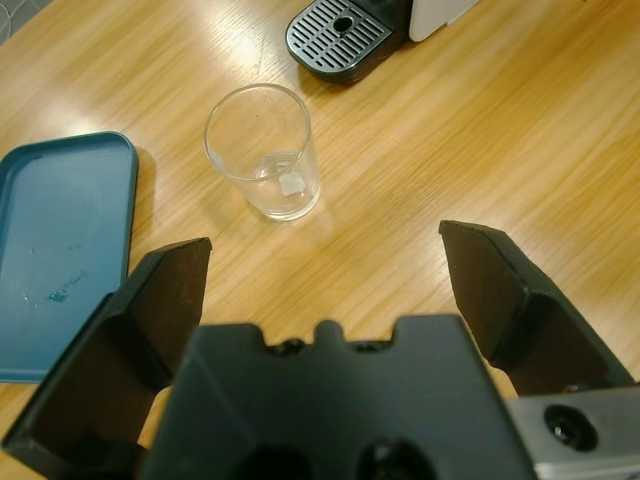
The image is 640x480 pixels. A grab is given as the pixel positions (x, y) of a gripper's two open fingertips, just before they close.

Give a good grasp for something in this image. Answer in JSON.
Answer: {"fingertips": [[212, 180], [320, 121]]}

